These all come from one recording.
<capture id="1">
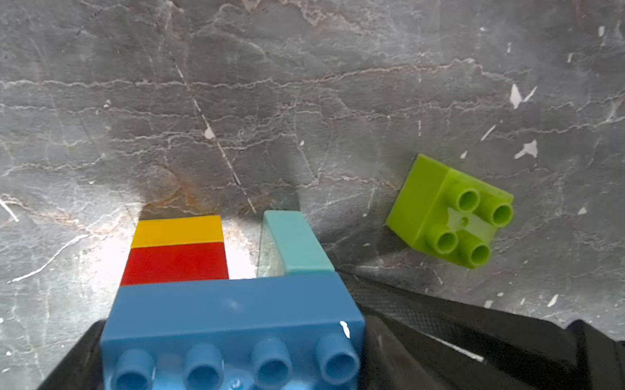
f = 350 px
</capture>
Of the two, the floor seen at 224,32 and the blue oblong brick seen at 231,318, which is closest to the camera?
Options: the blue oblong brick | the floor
the blue oblong brick
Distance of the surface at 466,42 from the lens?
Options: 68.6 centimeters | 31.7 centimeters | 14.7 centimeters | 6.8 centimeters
14.7 centimeters
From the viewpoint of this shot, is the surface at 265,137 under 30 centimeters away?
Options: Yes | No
Yes
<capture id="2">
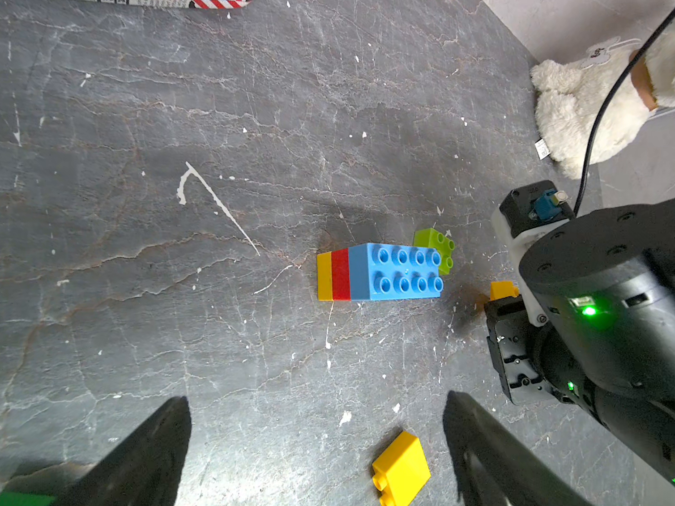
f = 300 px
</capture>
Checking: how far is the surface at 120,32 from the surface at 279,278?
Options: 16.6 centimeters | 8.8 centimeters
16.6 centimeters
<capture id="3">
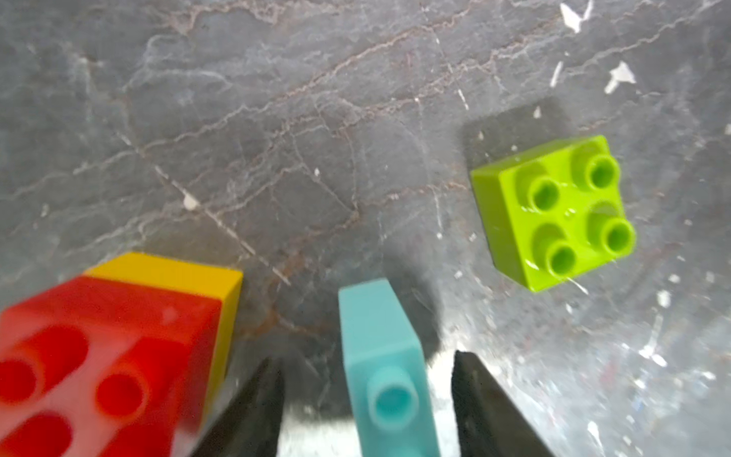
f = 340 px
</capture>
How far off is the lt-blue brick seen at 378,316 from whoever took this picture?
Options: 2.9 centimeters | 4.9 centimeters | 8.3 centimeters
8.3 centimeters
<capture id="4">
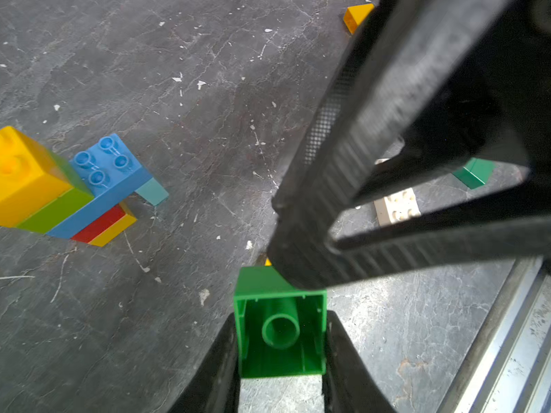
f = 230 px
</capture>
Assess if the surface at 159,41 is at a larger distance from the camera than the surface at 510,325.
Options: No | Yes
Yes
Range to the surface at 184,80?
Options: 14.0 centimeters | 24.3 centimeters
24.3 centimeters
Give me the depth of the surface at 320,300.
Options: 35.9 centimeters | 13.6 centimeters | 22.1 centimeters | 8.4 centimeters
8.4 centimeters
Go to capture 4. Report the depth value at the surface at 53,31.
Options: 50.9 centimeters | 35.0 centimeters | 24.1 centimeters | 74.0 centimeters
24.1 centimeters
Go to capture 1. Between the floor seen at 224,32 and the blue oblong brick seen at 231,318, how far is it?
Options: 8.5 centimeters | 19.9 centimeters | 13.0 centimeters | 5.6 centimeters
8.5 centimeters
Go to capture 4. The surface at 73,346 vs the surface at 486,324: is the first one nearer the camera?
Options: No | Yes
Yes
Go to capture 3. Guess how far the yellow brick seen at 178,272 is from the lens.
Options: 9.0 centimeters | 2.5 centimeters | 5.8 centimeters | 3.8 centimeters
9.0 centimeters
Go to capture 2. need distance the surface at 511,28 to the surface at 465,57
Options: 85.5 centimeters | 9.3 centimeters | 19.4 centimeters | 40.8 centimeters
19.4 centimeters
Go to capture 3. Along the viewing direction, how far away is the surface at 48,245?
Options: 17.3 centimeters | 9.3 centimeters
9.3 centimeters
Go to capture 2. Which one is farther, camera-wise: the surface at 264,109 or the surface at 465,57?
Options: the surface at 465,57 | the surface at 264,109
the surface at 465,57
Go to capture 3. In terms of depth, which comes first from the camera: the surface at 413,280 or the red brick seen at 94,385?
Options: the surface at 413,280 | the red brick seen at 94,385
the red brick seen at 94,385
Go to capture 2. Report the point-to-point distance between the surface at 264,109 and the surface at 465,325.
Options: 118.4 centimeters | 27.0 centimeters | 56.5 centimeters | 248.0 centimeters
27.0 centimeters
